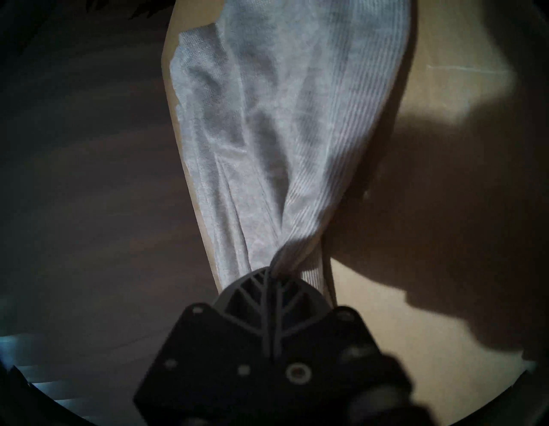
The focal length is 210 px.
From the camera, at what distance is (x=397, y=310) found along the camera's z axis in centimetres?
9.0

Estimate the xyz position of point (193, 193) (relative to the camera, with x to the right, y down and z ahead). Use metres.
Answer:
(-0.175, -0.040, 0.464)

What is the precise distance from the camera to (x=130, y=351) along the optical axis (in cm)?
98.0

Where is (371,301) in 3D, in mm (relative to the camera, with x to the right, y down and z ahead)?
(52, 47, 103)

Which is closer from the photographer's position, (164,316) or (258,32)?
(258,32)

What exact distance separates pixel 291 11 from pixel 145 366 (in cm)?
157.3

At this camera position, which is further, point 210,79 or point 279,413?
point 210,79

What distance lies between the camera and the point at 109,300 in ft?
2.92

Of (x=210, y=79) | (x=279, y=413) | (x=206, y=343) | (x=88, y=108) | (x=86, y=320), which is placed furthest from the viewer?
(x=86, y=320)

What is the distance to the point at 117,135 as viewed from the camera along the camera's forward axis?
0.79m

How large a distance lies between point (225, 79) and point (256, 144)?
60 millimetres

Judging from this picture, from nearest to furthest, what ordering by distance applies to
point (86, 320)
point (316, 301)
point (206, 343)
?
point (206, 343), point (316, 301), point (86, 320)

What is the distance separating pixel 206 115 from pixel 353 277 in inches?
6.02

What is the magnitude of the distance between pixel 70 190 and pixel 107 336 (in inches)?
29.78

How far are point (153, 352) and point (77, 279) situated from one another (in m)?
0.59

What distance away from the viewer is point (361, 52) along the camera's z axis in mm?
65

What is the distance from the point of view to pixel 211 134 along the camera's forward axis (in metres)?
0.16

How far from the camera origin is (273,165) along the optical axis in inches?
5.09

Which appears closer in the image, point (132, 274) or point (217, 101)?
point (217, 101)

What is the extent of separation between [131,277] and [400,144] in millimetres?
1169

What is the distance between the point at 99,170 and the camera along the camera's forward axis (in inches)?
30.64

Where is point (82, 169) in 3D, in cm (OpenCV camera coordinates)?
(-77.9, -17.1, 74.2)

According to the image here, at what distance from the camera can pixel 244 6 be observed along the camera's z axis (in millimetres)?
103
